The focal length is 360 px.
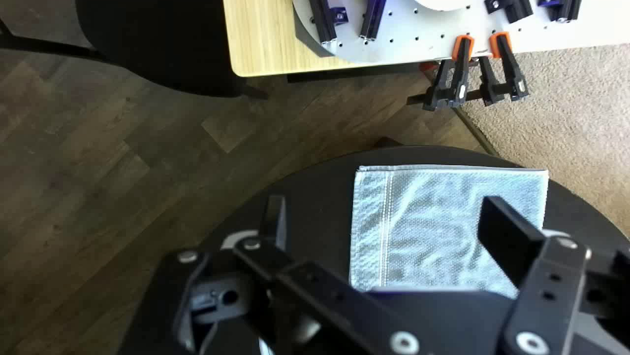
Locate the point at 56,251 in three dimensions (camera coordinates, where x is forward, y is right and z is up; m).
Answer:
(1.403, -1.012, -0.281)

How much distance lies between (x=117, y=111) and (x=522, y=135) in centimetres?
140.2

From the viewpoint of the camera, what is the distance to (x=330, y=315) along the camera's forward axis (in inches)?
3.12

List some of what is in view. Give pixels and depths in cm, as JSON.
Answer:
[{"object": "towel", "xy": [433, 222], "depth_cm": 62.4}]

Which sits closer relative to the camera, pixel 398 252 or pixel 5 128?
pixel 398 252

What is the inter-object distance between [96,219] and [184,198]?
1.166 feet

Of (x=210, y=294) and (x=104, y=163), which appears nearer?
(x=210, y=294)

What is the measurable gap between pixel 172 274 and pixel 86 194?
1504 millimetres

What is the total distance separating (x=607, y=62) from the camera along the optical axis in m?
1.15

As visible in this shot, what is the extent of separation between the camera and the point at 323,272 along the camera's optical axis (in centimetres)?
9.6

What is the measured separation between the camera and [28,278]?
4.682ft

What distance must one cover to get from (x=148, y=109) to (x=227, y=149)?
31.3 centimetres

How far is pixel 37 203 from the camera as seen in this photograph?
4.503 ft

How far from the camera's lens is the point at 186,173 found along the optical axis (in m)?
1.33

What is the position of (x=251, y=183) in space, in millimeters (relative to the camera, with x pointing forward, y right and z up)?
(1327, -242, -18)

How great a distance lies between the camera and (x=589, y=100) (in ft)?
3.82

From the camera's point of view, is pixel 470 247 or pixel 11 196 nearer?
pixel 470 247

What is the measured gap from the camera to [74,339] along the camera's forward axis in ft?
4.82
